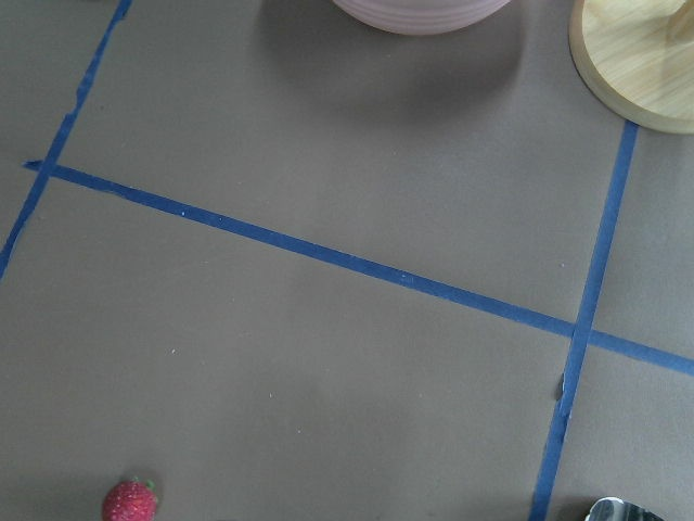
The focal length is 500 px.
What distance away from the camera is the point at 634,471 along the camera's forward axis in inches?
12.27

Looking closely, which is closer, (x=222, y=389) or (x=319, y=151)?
(x=222, y=389)

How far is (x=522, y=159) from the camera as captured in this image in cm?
35.6

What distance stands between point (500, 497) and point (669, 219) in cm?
21.8

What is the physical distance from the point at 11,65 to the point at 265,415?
0.336 m

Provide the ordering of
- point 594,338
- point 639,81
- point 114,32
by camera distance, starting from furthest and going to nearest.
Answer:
point 114,32, point 639,81, point 594,338

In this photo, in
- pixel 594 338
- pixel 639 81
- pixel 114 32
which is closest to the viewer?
pixel 594 338

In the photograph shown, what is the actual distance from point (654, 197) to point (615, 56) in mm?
104

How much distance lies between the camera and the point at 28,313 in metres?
0.350

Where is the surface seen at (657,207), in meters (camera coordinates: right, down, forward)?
(0.213, -0.035, 0.345)

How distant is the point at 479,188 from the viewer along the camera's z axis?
353 mm

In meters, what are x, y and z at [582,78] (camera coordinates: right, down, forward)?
(0.171, -0.131, 0.365)

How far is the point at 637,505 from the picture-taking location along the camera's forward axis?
0.307 m

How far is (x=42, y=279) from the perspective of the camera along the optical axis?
13.97 inches

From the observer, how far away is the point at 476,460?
31.8 cm

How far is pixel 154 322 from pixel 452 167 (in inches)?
9.24

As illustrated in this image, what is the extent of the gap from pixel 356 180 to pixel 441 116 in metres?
0.079

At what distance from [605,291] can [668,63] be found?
0.558 feet

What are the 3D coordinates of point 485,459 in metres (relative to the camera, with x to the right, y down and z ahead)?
(0.087, 0.127, 0.317)

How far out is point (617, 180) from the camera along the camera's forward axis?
35.0cm

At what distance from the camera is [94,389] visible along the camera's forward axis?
1.107ft

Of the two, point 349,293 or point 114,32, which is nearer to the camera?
point 349,293

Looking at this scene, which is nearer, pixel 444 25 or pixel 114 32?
pixel 444 25
